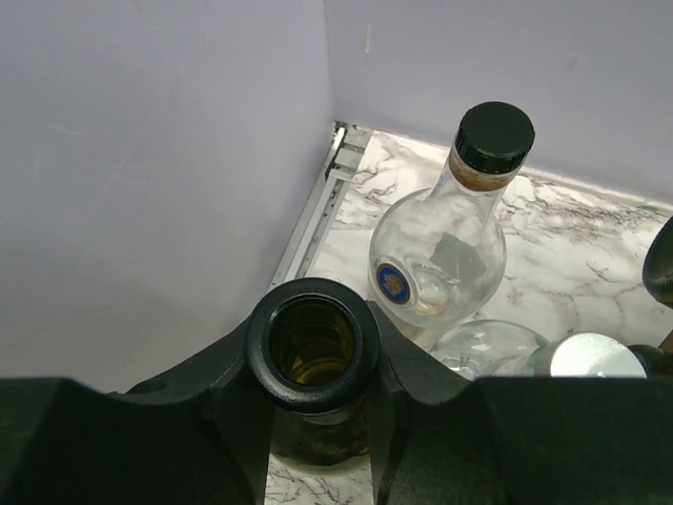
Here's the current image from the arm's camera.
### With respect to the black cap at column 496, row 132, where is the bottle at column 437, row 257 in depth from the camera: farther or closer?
farther

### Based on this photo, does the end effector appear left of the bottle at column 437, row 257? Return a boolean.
true

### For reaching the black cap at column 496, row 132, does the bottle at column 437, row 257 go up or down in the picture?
up

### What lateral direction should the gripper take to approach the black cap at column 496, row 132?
right

